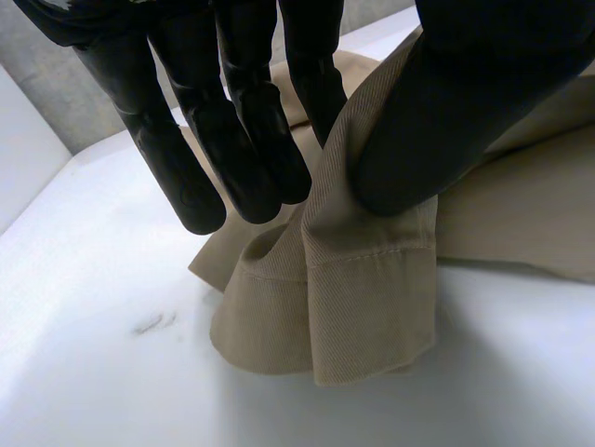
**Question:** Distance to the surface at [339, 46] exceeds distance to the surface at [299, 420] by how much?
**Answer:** Around 48 cm.

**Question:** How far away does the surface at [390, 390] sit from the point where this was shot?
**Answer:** Around 13 cm.

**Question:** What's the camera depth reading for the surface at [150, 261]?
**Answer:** Around 25 cm.

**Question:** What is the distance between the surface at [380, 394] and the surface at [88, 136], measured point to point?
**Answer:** Around 73 cm.

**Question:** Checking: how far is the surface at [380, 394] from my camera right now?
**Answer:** Around 13 cm.

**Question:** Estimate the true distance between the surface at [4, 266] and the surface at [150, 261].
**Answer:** Around 21 cm.

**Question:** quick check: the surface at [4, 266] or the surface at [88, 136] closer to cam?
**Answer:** The surface at [4, 266].

